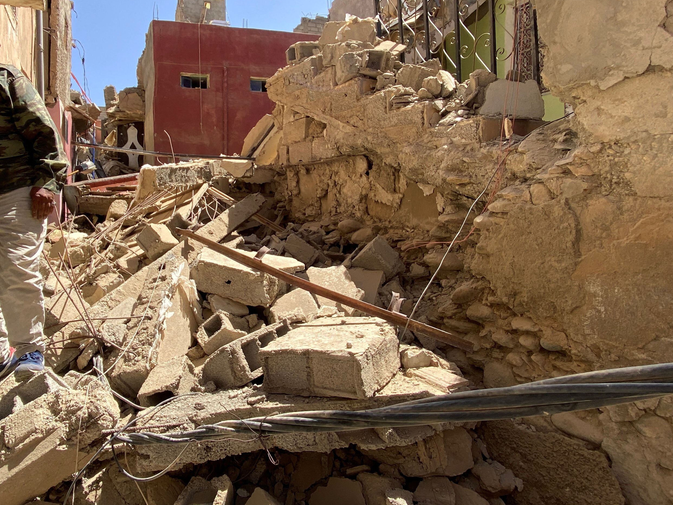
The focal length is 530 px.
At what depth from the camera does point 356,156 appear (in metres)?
5.00

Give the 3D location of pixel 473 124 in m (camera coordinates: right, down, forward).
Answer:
(0.94, -0.91, 3.79)

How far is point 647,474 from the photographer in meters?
2.67

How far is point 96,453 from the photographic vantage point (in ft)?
7.81

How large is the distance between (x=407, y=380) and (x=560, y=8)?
2036 mm

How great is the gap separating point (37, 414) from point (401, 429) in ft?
5.57

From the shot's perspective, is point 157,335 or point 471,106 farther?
point 471,106

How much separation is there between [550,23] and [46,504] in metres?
3.33

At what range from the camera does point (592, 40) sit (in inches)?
103

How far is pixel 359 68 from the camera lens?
484cm

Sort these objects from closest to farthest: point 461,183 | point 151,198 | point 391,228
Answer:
1. point 461,183
2. point 391,228
3. point 151,198

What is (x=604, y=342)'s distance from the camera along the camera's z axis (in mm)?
2742

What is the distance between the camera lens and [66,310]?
11.7ft

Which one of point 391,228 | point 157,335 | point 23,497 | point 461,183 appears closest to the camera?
point 23,497

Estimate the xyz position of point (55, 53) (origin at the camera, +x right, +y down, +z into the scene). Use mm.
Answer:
(-5013, -3544, 8583)

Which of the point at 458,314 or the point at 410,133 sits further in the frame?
the point at 410,133

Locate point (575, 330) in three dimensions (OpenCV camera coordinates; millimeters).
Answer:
(1171, 378, 2855)

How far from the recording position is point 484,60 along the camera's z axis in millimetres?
9045

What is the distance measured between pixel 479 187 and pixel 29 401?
299 cm

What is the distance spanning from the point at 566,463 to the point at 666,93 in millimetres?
1800

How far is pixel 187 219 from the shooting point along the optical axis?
5.60 m

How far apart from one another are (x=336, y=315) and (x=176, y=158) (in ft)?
36.1

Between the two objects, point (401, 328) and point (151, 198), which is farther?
point (151, 198)
